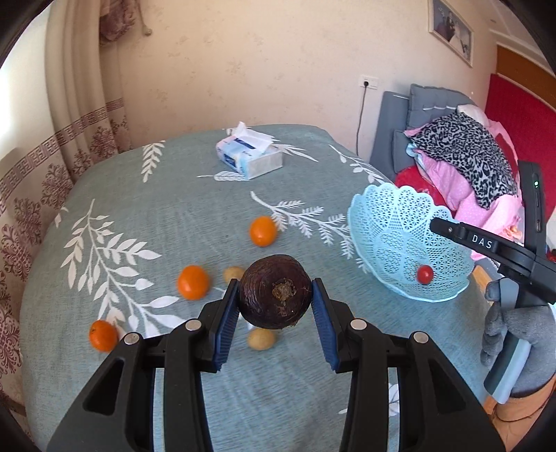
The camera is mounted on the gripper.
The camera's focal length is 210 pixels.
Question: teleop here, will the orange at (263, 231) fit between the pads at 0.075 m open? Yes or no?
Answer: Yes

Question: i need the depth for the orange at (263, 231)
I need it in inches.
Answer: 11.3

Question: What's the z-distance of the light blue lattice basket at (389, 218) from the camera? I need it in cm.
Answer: 33.2

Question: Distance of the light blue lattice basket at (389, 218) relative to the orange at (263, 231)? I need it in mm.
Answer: 217

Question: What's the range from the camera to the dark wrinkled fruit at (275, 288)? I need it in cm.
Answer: 10.4

